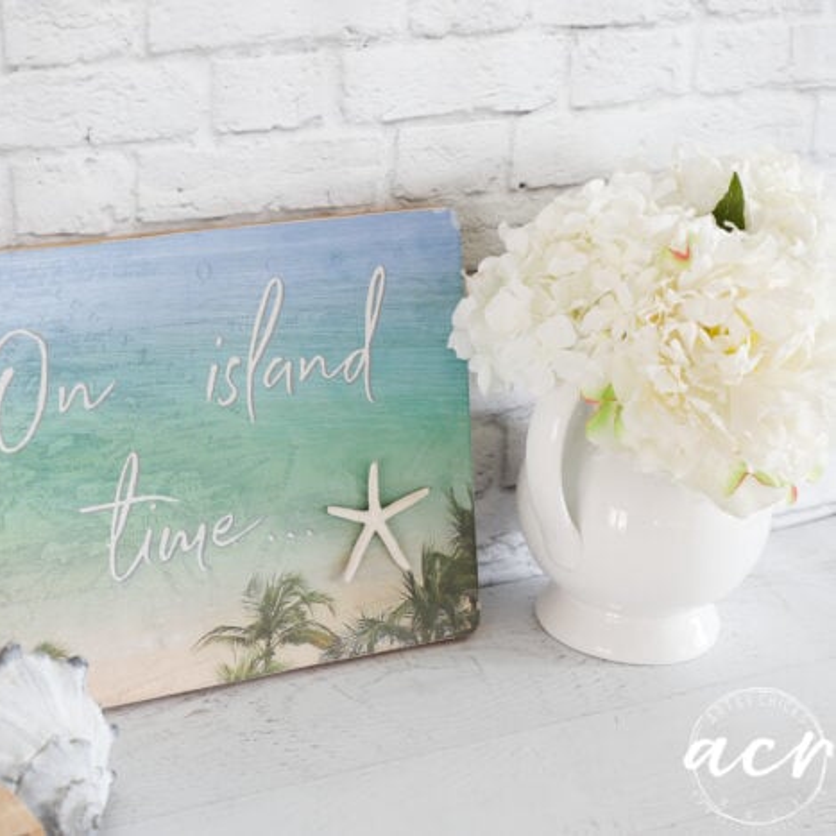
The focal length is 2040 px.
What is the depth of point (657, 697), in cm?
114.0
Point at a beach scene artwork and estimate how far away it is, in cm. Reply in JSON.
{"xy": [197, 446], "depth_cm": 114.2}
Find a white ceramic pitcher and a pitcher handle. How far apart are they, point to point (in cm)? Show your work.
White ceramic pitcher: at (623, 545), depth: about 114.0 cm
Pitcher handle: at (552, 473), depth: about 114.9 cm
Offset across the image: about 5.5 cm
Depth offset = 114.9 - 114.0 = 0.9 cm
Total distance = sqrt(offset across the image^2 + depth offset^2) = sqrt(5.5^2 + 0.9^2) = 5.6 cm
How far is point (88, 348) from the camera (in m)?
1.114
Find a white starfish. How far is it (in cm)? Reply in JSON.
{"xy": [376, 523], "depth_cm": 118.0}
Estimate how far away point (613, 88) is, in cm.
122.8
